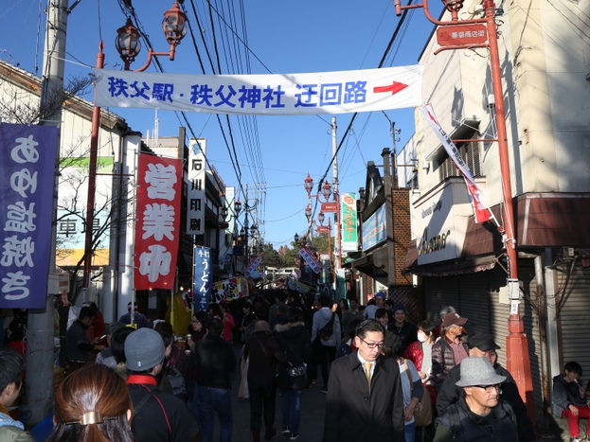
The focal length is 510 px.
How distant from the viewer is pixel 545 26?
9.26 meters

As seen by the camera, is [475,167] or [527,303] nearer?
[527,303]

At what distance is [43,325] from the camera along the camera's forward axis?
7031 millimetres

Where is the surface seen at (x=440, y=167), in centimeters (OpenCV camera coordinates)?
(406, -150, 1434)

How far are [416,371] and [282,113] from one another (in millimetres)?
4614

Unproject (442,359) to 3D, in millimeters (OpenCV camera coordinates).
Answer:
(1836, 1719, 6395)

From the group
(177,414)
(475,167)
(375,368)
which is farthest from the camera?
(475,167)

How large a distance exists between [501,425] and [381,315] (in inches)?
183

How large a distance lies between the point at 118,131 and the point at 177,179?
1000cm

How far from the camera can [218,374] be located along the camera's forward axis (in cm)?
643

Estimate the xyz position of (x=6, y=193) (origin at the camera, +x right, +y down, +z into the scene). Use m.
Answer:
(-3.55, -0.34, 6.30)

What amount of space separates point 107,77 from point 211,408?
5.39m

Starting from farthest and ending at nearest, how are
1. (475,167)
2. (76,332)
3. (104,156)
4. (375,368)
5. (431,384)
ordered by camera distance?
(104,156) > (475,167) > (76,332) > (431,384) > (375,368)

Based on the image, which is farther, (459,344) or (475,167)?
(475,167)

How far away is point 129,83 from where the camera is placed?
27.3 feet

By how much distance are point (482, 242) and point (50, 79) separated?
25.9 ft

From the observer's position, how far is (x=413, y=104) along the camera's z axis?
8.26 metres

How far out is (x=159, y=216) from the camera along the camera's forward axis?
9.70 m

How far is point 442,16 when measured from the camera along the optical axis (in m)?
13.4

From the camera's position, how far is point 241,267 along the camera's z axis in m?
61.0

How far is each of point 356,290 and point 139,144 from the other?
60.3ft

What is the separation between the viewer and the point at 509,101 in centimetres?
972
